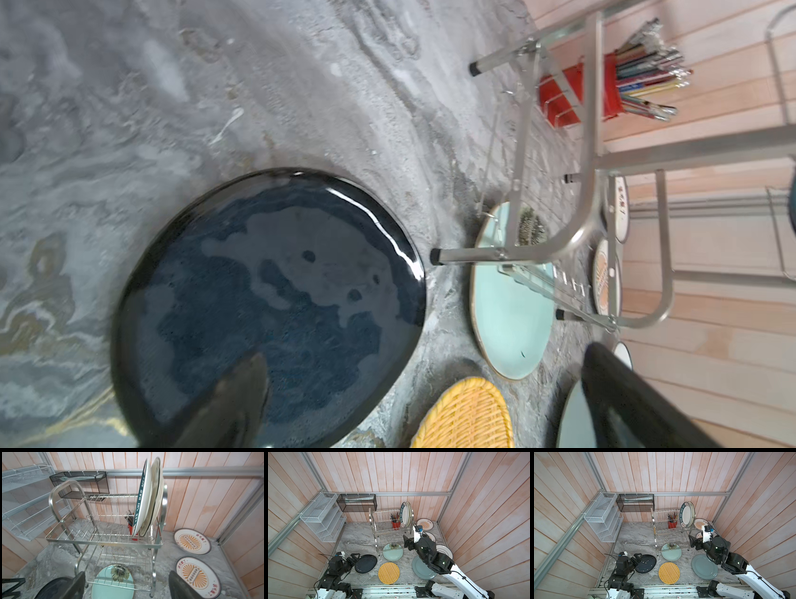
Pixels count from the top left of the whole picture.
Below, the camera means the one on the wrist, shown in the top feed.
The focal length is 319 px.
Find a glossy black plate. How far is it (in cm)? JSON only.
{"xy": [273, 281], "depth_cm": 20.3}
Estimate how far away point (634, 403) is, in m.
0.070
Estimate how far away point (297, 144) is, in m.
0.232
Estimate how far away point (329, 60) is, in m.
0.258
